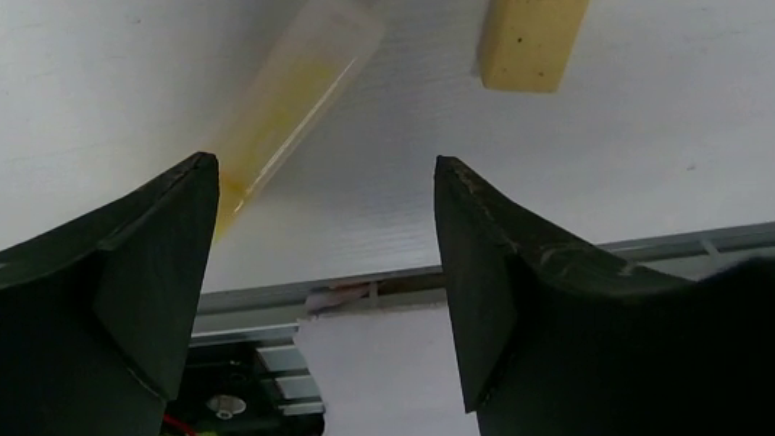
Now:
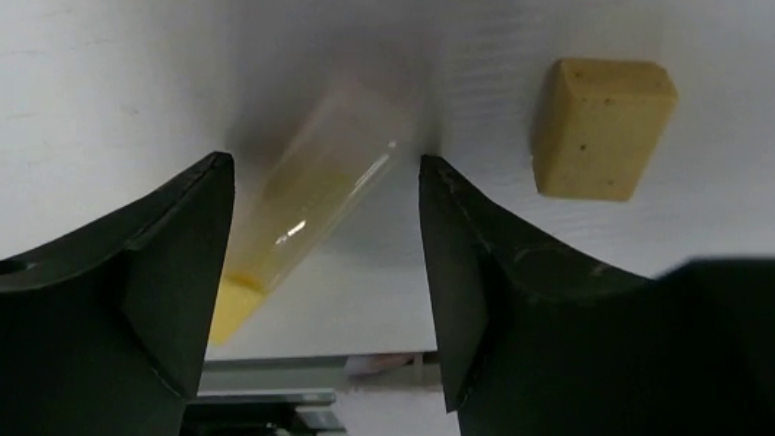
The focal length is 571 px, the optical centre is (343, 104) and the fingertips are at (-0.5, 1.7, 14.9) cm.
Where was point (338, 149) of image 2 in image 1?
[320, 44]
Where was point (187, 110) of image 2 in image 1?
[187, 19]
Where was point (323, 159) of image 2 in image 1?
[307, 53]
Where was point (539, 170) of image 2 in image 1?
[484, 64]
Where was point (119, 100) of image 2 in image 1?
[124, 9]
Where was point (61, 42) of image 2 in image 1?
out of view
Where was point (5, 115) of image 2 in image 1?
[12, 25]
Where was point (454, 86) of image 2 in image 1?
out of view
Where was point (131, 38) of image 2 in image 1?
out of view
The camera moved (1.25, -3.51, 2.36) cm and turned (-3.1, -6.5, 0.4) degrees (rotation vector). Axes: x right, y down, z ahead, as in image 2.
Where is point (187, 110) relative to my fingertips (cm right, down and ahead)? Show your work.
Same point in image 1: (187, 19)
Lens distortion: small
With the camera's turn undone = (187, 19) rotated by (3.1, 6.5, -0.4) degrees = (253, -10)
Parallax in y = -10 - 110 = -120 px
Pixels from centre = -10 - 104 = -114 px
Depth = (focal length × move down - pixels from centre × move ahead) / parallax = (571 × (-3.51) - (-114) × 2.36) / (-120) = (-2004.21 - (-269.04)) / (-120) = -1735.17 / (-120) = 14.5 cm
Right of the camera = (x - centre x) × depth / focal length = (187 - 343) × 14.5 / 571 = -4.0 cm
Down from the camera = (y - centre y) × depth / focal length = (110 - 104) × 14.5 / 571 = 0.2 cm
Offset = (right, down, depth) - fingertips = (-4.0, 0.2, 14.5) - (-0.5, 1.7, 14.9) = (-3.5, -1.5, -0.4) cm
Between the fingers? maybe
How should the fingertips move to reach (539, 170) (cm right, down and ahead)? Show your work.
Same point in image 1: (484, 64)
Lens distortion: small
With the camera's turn undone = (484, 64) rotated by (3.1, 6.5, -0.4) degrees = (556, 30)
Parallax in y = 30 - 170 = -140 px
Pixels from centre = 30 - 104 = -74 px
Depth = (focal length × move down - pixels from centre × move ahead) / parallax = (571 × (-3.51) - (-74) × 2.36) / (-140) = (-2004.21 - (-174.64)) / (-140) = -1829.57 / (-140) = 13.1 cm
Right of the camera = (x - centre x) × depth / focal length = (539 - 343) × 13.1 / 571 = 4.5 cm
Down from the camera = (y - centre y) × depth / focal length = (170 - 104) × 13.1 / 571 = 1.5 cm
Offset = (right, down, depth) - fingertips = (4.5, 1.5, 13.1) - (-0.5, 1.7, 14.9) = (5.0, -0.2, -1.8) cm
Between the fingers? no
